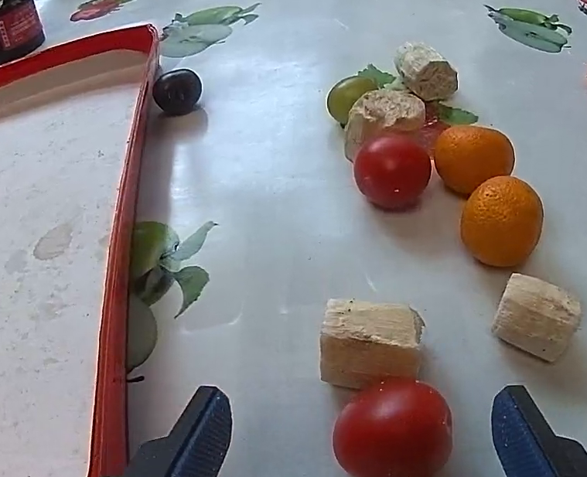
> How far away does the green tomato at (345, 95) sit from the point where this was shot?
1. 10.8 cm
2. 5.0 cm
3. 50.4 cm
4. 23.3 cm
4
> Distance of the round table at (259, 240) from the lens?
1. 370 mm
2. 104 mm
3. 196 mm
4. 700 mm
3
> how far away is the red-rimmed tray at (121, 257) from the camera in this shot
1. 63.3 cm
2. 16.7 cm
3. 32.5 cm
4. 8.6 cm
2
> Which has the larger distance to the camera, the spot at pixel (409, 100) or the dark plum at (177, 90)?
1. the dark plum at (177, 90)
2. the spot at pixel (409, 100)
1
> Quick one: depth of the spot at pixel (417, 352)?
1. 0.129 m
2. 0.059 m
1
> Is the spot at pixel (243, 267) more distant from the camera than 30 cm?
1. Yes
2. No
2
